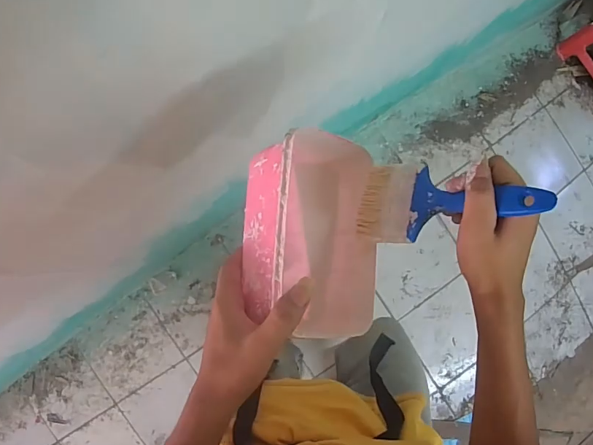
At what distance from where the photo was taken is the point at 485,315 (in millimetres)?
345

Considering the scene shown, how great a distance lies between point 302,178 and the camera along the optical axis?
1.543ft

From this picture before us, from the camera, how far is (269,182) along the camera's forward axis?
0.401m

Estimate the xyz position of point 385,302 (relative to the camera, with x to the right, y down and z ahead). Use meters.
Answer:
(0.274, 0.242, 1.349)

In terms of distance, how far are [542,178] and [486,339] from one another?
49.91 inches

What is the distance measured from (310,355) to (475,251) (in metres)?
1.050

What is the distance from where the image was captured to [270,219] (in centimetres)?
39.0

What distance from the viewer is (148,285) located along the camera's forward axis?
1.339 meters

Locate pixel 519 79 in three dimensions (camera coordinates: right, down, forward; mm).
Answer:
(801, -525, 1414)

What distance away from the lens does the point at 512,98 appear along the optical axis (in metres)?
1.414

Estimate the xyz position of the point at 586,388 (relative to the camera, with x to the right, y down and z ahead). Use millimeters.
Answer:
(1066, 565, 1296)

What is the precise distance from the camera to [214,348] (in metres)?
0.351

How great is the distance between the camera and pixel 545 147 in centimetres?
138.9

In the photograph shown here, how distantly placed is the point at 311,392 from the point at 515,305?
29.5 cm

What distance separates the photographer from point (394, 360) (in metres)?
0.650
